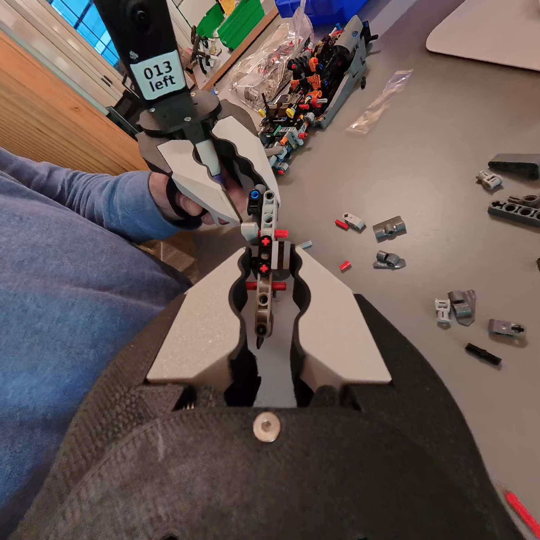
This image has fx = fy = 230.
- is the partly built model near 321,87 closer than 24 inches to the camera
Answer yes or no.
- Yes
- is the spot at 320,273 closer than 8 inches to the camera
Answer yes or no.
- Yes
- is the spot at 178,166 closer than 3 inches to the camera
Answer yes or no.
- No
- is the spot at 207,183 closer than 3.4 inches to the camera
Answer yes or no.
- No
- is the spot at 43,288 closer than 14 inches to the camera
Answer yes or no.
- Yes
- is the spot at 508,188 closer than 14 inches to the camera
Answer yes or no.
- Yes
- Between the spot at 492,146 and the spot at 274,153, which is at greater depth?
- The spot at 274,153
